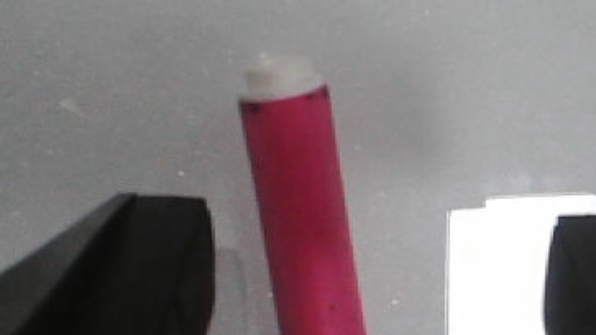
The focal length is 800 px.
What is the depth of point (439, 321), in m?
0.160
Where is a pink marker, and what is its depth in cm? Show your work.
Pixel: (286, 107)
Opposite edges: (274, 292), (355, 279)
Span in pixels = sqrt((355 - 274)^2 + (292 - 279)^2) = 82 px
Physical span: about 1.4 cm
Depth = focal length * physical span / span in pixels = 800 * 1.4 / 82 = 13.7 cm
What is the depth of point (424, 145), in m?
0.155
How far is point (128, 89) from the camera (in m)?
0.143
